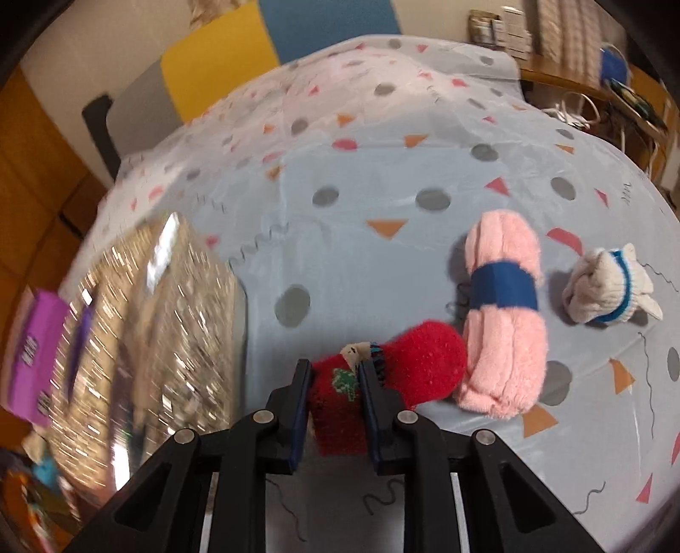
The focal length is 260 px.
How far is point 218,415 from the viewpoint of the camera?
0.408 ft

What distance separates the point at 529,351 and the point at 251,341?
0.585 feet

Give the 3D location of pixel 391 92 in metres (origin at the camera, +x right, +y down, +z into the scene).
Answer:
(0.077, -0.274, 0.263)

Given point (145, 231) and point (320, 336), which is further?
point (320, 336)

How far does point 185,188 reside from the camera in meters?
0.37

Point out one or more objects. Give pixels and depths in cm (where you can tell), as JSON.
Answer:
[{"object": "pink fluffy roll", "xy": [502, 314], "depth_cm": 11.1}, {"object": "blue band", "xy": [503, 285]}, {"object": "red fleecy sock", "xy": [407, 365], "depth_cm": 10.8}, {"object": "balled white knit sock", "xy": [603, 289]}]

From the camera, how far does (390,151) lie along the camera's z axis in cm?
24.8

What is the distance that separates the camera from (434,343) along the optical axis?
10.8cm

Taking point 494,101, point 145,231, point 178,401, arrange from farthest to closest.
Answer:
point 494,101, point 145,231, point 178,401

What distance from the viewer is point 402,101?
25.4 centimetres

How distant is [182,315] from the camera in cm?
11.9

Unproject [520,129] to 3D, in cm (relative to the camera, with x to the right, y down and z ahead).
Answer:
(24.3, -21.9, 22.1)

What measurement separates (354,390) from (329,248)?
0.13m

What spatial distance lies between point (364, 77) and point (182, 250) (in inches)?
14.51

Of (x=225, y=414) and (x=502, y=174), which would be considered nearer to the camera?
(x=225, y=414)

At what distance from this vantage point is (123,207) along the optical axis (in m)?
0.40

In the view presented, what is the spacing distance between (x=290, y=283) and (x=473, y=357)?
14.1 cm

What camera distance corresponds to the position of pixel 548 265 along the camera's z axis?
0.477ft
